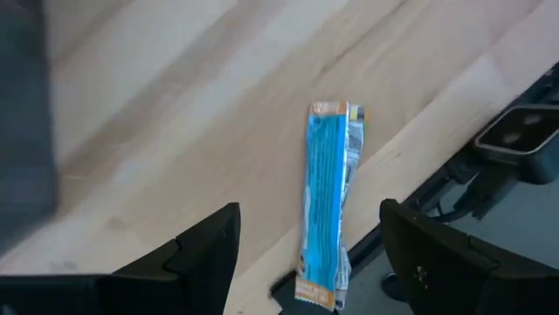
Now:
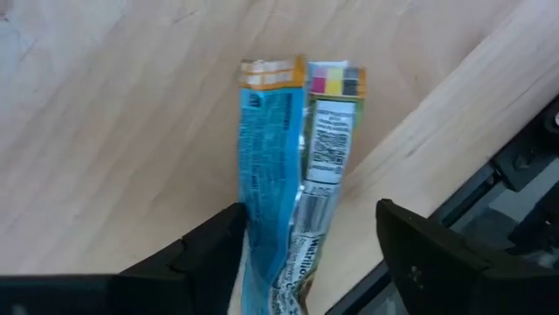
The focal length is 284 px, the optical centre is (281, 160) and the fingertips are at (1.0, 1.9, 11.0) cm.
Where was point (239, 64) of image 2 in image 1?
[312, 102]
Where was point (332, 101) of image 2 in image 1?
[354, 122]
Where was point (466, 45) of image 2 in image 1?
[427, 97]
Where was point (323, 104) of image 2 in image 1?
[351, 123]
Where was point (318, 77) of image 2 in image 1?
[349, 110]
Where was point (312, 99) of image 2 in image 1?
[347, 119]
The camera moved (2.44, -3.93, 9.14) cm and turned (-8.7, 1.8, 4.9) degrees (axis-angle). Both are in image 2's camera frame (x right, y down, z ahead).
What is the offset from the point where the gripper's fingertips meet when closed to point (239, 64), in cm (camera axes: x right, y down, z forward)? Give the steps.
Same point in image 1: (312, 102)
Lens distortion: small
With the camera's turn undone = (312, 102) rotated by (8.7, -1.8, -4.9) degrees = (297, 53)
Shift in x = 297 - 239 = 58 px
Pixels from centre = 297 - 281 = 16 px
Depth = (focal length · move right - pixels from centre · move ahead) / shift = (284 · 2.44 - 16 · 9.14) / 58 = (692.96 - 146.24) / 58 = 546.72 / 58 = 9.4 cm
Right of the camera = (x - centre x) · depth / focal length = (239 - 281) · 9.4 / 284 = -1.4 cm
Down from the camera = (y - centre y) · depth / focal length = (64 - 160) · 9.4 / 284 = -3.2 cm
From the fingertips = (right, down, depth) - fingertips = (-1.4, -3.2, 9.4) - (1.0, 1.9, 11.0) = (-2.4, -5.1, -1.6) cm
Between the fingers? no
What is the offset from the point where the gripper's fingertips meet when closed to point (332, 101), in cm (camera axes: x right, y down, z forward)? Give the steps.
Same point in image 1: (354, 122)
Lens distortion: small
With the camera's turn undone = (354, 122) rotated by (8.7, -1.8, -4.9) degrees = (341, 71)
Shift in y = 71 - 101 = -30 px
Pixels from centre = 71 - 160 = -89 px
Depth = (focal length · move down - pixels from centre · move ahead) / shift = (284 · (-3.93) - (-89) · 9.14) / (-30) = (-1116.12 - (-813.46)) / (-30) = -302.66 / (-30) = 10.1 cm
Right of the camera = (x - centre x) · depth / focal length = (332 - 281) · 10.1 / 284 = 1.8 cm
Down from the camera = (y - centre y) · depth / focal length = (101 - 160) · 10.1 / 284 = -2.1 cm
From the fingertips = (right, down, depth) - fingertips = (1.8, -2.1, 10.1) - (1.0, 1.9, 11.0) = (0.8, -4.0, -0.9) cm
Between the fingers? no
